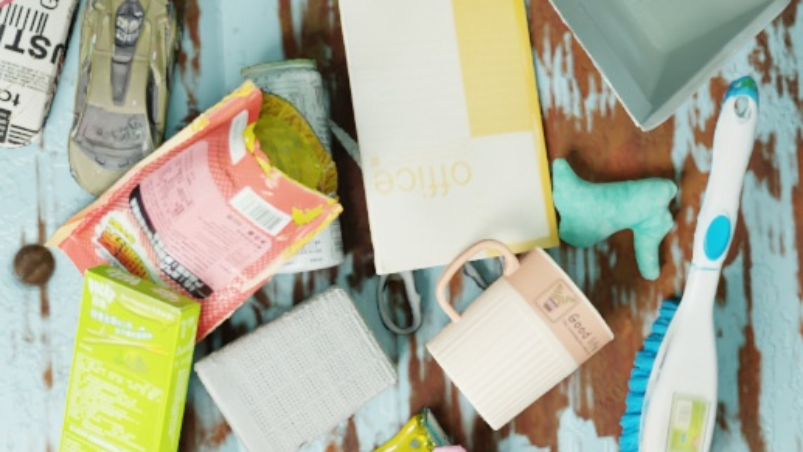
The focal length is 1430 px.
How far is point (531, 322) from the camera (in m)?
0.955
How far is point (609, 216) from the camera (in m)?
1.015
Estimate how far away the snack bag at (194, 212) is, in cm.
96.8
